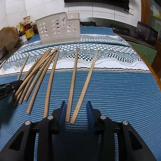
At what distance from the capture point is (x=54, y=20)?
0.725 ft

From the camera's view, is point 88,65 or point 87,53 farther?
point 87,53

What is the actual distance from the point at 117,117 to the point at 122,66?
14.5 cm

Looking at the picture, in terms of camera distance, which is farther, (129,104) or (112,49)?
(112,49)

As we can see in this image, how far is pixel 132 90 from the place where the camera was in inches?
5.54

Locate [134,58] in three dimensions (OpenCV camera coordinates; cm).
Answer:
(20.3, -8.4, 22.2)

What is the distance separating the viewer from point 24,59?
24.8 cm

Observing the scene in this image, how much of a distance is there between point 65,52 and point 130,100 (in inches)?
9.26

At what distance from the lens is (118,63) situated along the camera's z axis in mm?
200

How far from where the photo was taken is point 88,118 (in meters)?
0.111

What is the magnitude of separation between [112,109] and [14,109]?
208mm

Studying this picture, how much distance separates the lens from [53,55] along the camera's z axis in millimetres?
231

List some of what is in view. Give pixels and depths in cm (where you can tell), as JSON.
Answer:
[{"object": "round wooden board", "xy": [6, 37]}, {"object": "holder", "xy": [58, 31], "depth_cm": 25.8}, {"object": "stove", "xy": [120, 29], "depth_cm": 66.9}]

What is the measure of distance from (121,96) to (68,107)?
0.337ft

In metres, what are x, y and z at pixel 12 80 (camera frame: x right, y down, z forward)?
(-0.221, -0.005, 0.178)

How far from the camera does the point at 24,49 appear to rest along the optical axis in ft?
1.039

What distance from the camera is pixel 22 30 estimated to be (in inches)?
22.34

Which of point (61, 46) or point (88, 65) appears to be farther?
point (61, 46)
